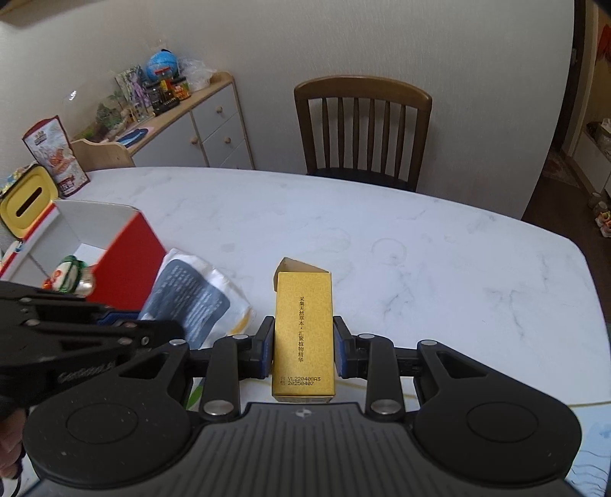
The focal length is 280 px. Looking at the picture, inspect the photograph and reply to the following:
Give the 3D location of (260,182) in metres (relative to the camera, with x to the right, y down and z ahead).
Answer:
(-0.071, -0.122, 0.466)

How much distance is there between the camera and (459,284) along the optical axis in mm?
298

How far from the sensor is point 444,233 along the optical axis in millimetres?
351

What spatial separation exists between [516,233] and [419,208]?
0.161 meters

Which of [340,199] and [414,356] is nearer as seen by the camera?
[414,356]

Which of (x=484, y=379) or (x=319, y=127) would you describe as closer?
(x=484, y=379)

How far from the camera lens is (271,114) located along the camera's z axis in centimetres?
105.9

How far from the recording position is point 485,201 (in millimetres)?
1032

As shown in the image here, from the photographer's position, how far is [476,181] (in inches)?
38.82

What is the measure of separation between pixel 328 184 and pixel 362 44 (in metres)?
0.682

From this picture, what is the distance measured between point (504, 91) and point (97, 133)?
4.435ft

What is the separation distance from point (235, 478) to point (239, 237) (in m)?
0.366

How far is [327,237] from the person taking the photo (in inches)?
14.52

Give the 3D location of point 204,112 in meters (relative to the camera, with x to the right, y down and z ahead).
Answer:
(-0.340, -0.494, 0.860)

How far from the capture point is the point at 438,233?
0.353 m

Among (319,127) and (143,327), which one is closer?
(143,327)

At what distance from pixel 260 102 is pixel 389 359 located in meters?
1.167

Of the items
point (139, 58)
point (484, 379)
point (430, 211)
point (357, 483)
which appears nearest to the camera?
point (357, 483)

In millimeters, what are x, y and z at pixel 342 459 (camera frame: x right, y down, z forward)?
(7, 37, 41)

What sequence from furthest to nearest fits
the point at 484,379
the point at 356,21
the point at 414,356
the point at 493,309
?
the point at 356,21, the point at 493,309, the point at 414,356, the point at 484,379

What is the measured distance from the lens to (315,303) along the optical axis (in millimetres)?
136

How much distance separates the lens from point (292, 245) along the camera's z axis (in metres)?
0.366

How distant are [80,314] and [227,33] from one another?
1111 millimetres
